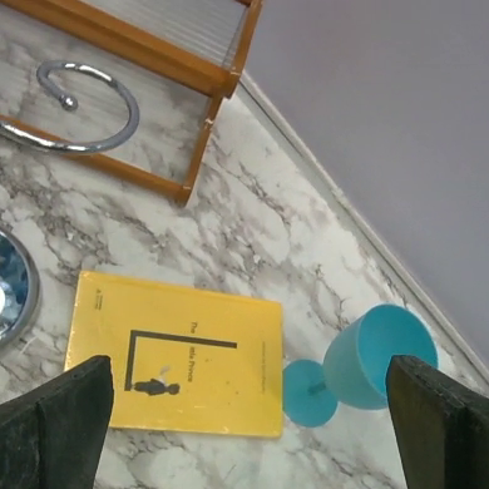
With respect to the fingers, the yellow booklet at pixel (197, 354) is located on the left.
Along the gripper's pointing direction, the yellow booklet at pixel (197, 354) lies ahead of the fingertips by 197 millimeters.
